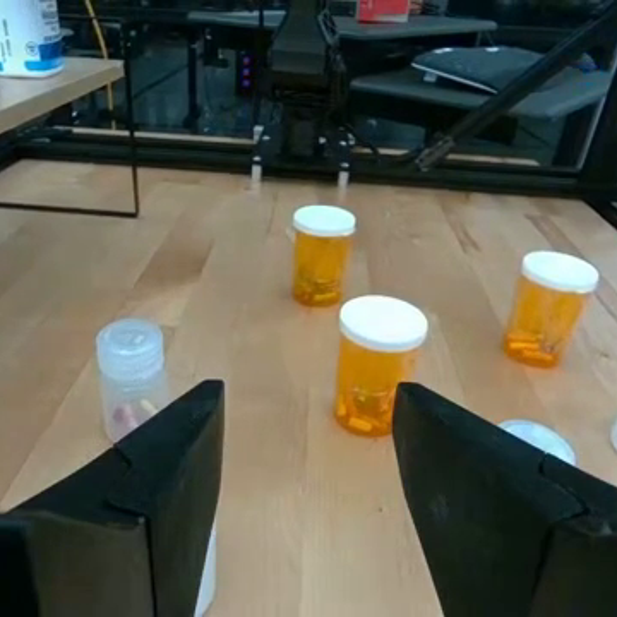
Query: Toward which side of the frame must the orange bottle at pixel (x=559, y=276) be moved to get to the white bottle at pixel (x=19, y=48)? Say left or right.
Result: left
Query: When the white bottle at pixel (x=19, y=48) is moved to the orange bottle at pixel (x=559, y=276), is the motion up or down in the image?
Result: down
